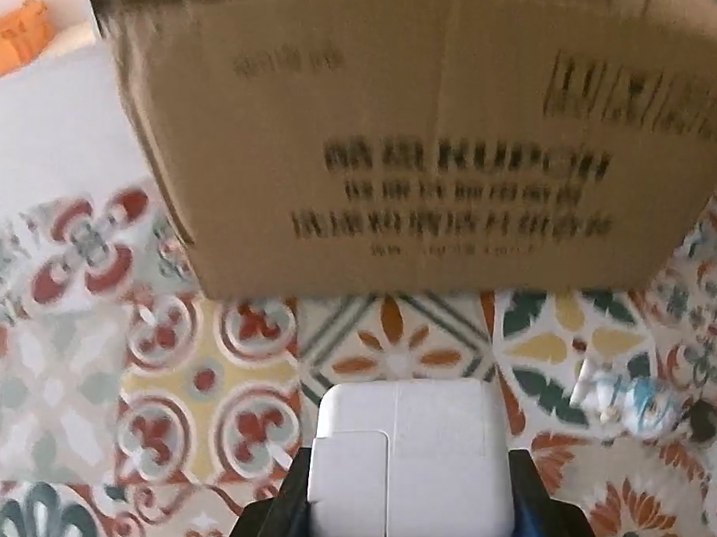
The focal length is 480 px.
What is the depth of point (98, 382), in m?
0.204
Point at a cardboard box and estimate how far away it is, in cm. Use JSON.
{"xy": [362, 102], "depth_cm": 13.3}
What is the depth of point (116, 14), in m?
0.097
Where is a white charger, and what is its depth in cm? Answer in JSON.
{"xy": [410, 491], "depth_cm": 9.4}
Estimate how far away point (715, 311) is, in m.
0.246
